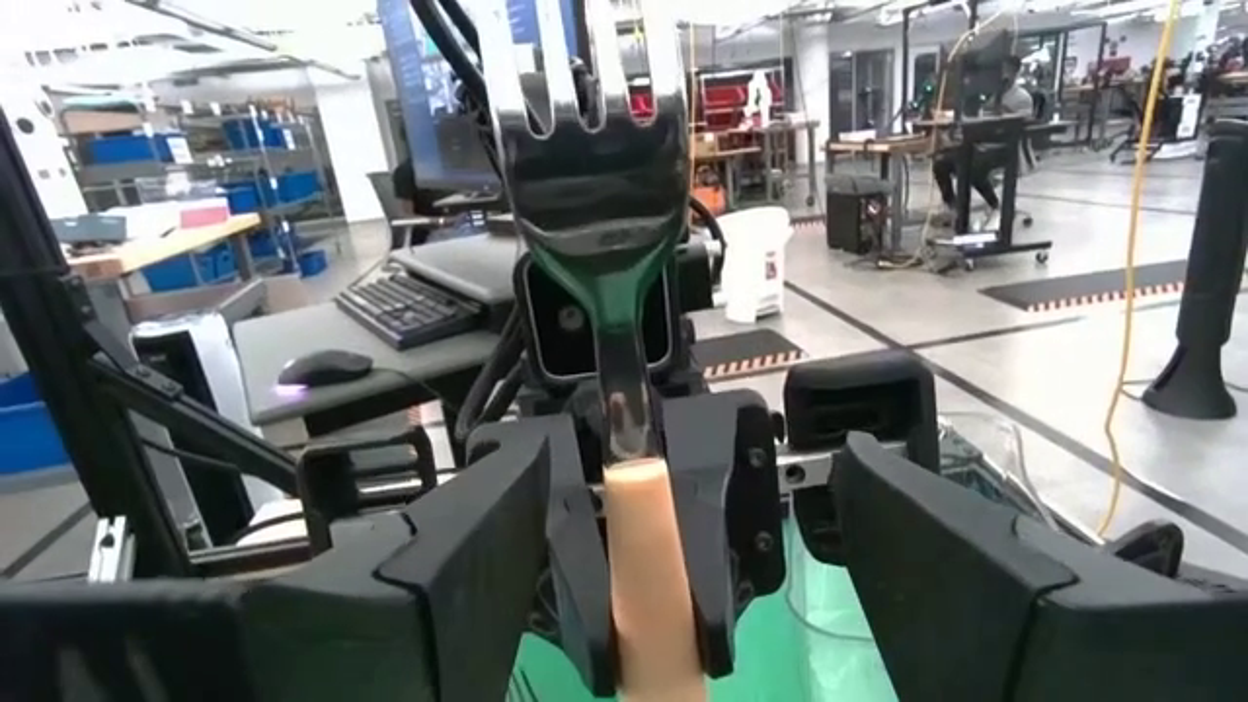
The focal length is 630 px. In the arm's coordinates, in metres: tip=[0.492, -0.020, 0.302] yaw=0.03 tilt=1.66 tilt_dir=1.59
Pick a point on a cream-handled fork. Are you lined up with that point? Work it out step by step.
Cream-handled fork: pixel (597, 184)
Where the gripper would land if lowered straight down: (707, 592)
Error right in the image ≈ -0.011 m
Error up in the image ≈ 0.013 m
Image right, in the arm's axes = (cos(yaw), sin(yaw)) = (cos(0.03), sin(0.03)) = (1.000, 0.030)
Image up, in the arm's axes = (-sin(yaw), cos(yaw)) = (-0.030, 1.000)
Move = error right · image right + error up · image up = -0.011 · (1.000, 0.030) + 0.013 · (-0.030, 1.000) = (-0.011, 0.013) m
New position = tip + move = (0.492, -0.020) + (-0.011, 0.013) = (0.481, -0.007) m
Distance to move = √((-0.011)² + 0.013²) = 0.017 m
Lined up (within 0.02 m)? 0.017 < 0.02, so yes
